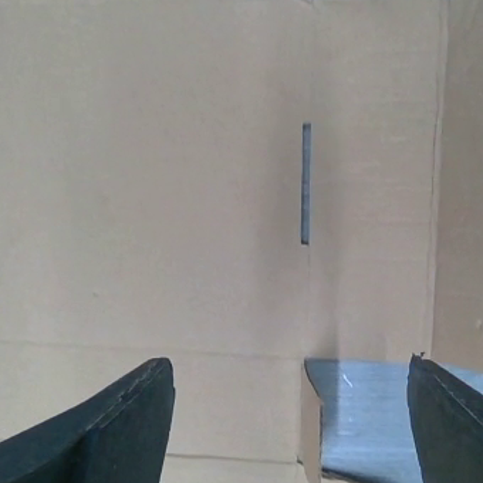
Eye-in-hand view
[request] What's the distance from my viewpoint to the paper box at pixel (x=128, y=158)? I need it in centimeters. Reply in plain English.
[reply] The paper box at pixel (x=128, y=158) sits about 29.2 centimeters away.
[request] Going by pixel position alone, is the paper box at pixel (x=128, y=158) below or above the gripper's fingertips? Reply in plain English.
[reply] The paper box at pixel (x=128, y=158) appears above the gripper's fingertips in the picture.
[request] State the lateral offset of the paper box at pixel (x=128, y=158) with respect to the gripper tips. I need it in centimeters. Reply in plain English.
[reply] Should be 8.4 centimeters left.
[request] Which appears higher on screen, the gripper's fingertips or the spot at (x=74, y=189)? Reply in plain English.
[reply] In the image, the spot at (x=74, y=189) appears higher than the gripper's fingertips.
